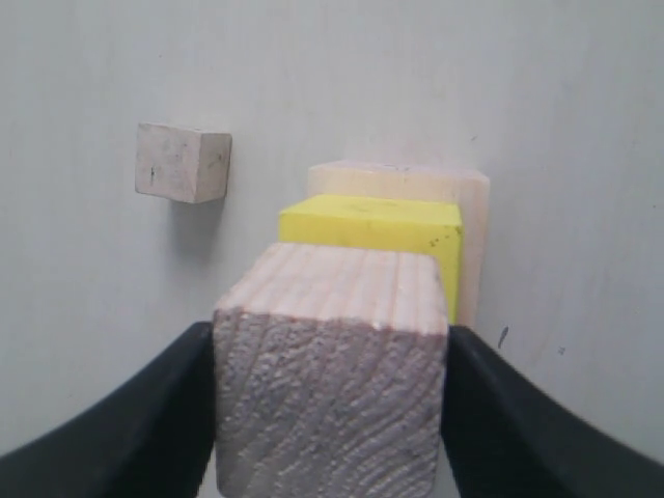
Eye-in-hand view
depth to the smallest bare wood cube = 281mm
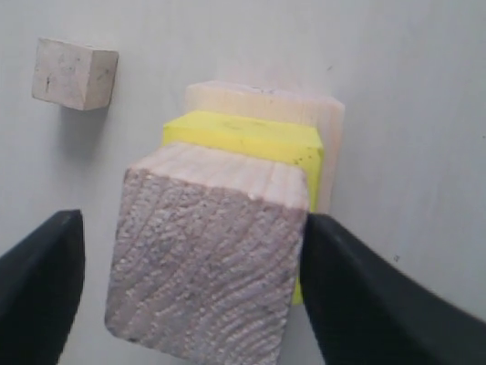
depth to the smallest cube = 286mm
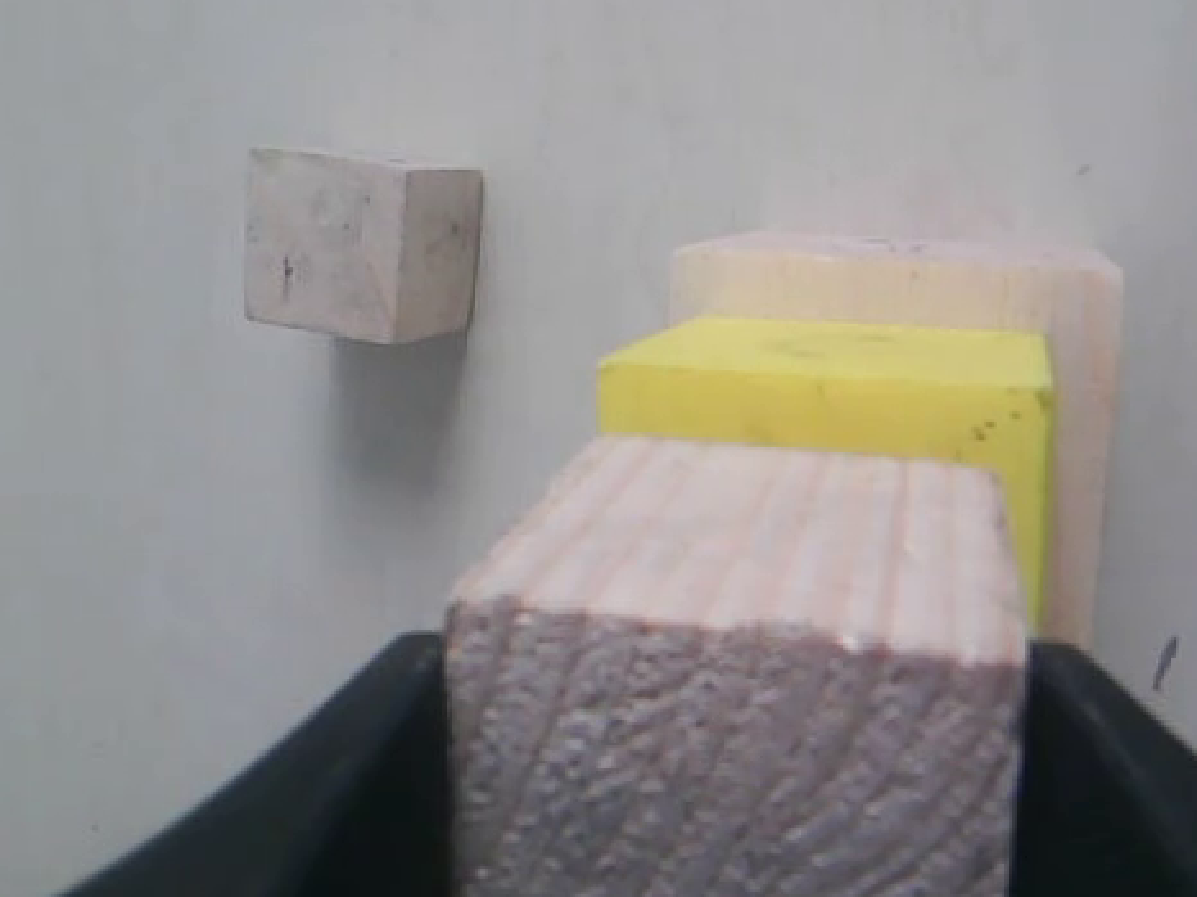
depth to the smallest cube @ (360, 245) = 282mm
